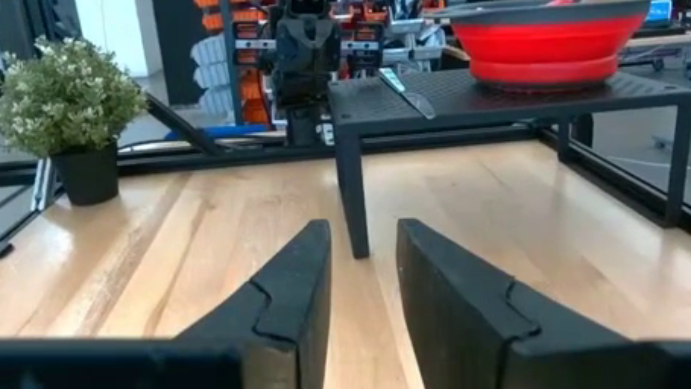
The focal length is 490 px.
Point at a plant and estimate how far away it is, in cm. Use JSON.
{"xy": [70, 104], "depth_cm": 58.5}
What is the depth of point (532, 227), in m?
0.502
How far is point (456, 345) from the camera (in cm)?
7.1
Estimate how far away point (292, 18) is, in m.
0.606
